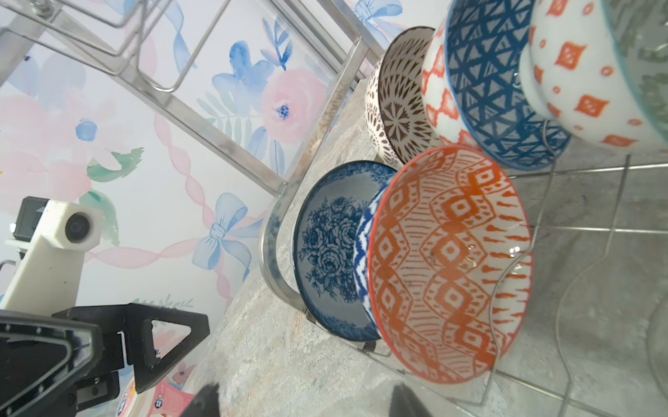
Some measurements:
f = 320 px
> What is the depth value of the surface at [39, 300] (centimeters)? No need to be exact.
20 centimeters.
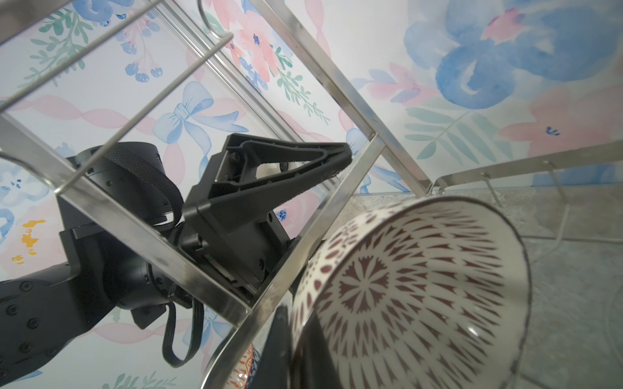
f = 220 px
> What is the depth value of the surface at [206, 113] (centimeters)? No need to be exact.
48 centimeters.
